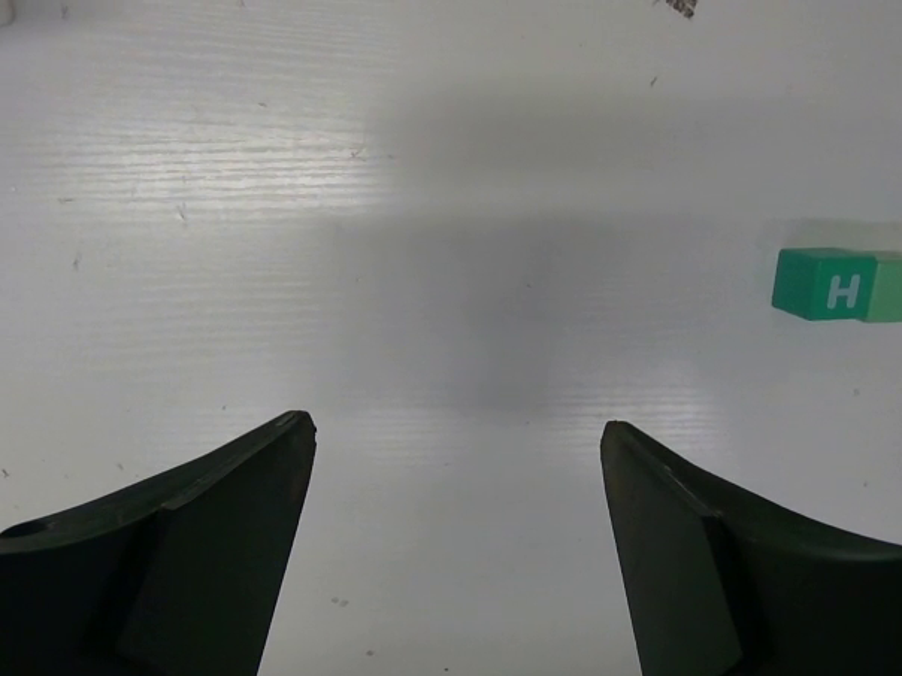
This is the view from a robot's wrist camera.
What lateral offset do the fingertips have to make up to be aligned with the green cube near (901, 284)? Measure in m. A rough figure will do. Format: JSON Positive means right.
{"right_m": 0.20}

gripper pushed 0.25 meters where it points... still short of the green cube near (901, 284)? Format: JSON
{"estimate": false}

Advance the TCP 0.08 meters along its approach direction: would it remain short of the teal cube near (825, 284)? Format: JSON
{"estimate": true}

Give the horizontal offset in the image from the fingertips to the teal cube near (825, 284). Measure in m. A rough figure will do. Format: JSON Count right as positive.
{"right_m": 0.16}

